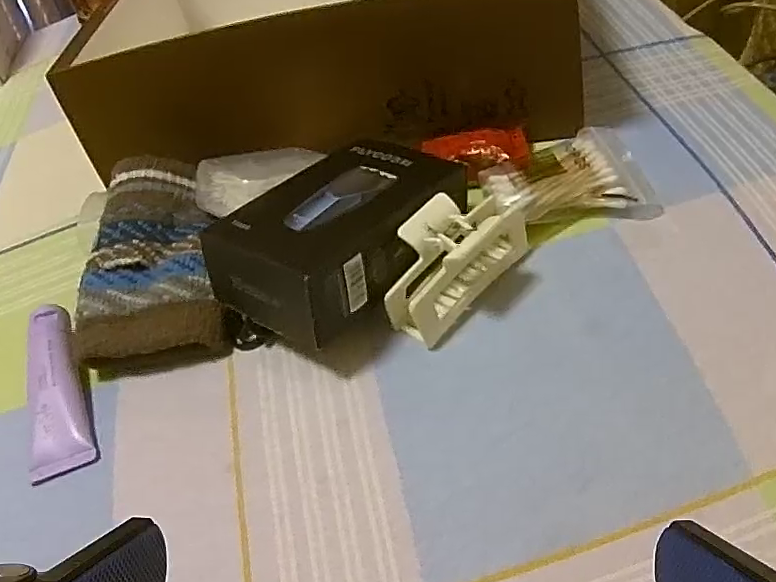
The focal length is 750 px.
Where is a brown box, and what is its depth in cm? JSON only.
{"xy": [399, 9], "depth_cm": 39.4}
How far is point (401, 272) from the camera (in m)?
0.379
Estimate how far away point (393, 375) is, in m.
0.371
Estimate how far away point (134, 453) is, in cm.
37.0
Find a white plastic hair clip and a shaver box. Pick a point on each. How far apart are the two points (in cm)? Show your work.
White plastic hair clip: pixel (465, 253), depth ≈ 36.0 cm
Shaver box: pixel (310, 257), depth ≈ 34.2 cm
Offset across the image ≈ 7.3 cm
Depth offset = 36.0 - 34.2 = 1.8 cm
Straight-line distance = sqrt(offset across the image^2 + depth offset^2) = sqrt(7.3^2 + 1.8^2) = 7.5 cm
